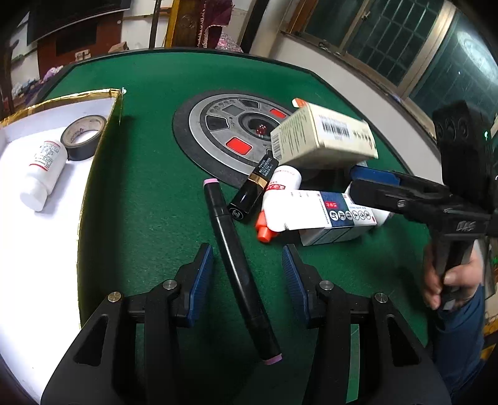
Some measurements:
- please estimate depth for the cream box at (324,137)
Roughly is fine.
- 14 centimetres
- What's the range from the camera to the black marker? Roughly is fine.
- 12 centimetres
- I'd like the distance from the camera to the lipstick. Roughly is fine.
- 15 centimetres
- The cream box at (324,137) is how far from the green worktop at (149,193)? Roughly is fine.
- 15 centimetres
